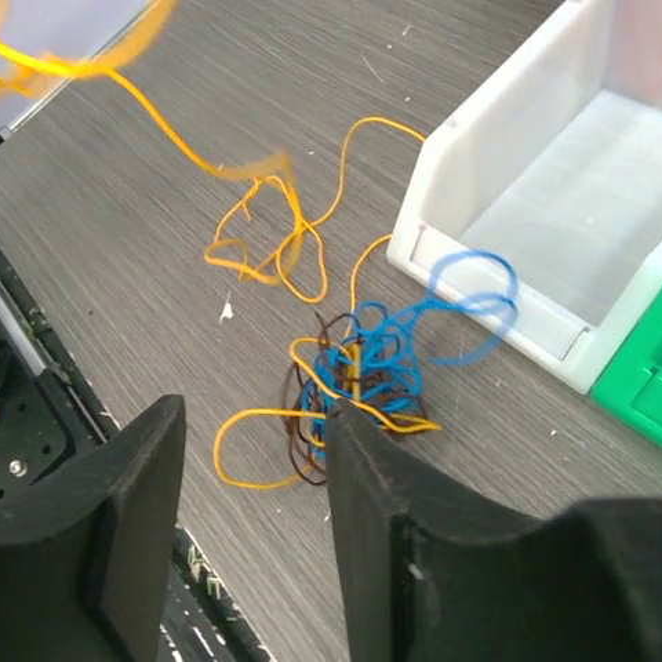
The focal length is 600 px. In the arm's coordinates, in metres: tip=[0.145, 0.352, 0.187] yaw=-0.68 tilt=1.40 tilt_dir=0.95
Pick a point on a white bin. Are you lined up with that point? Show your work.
White bin: at (589, 164)
Where the gripper would land if lowered vertically: (382, 537)
Offset right in the image: about 0.139 m
Offset up in the image: about 0.189 m
Image right, in the arm's axes = (cos(yaw), sin(yaw)) = (cos(-0.68), sin(-0.68)) = (0.778, -0.629)
Image up, in the arm's axes = (-sin(yaw), cos(yaw)) = (0.629, 0.778)
Move = offset right * image right + offset up * image up = 0.139 * (0.778, -0.629) + 0.189 * (0.629, 0.778) = (0.227, 0.060) m
Target = tip + move = (0.145, 0.352) + (0.227, 0.060) = (0.372, 0.412) m
Length of the move = sqrt(0.227^2 + 0.060^2) = 0.235 m
Lined up (within 0.02 m)? 0.235 >= 0.02, so no
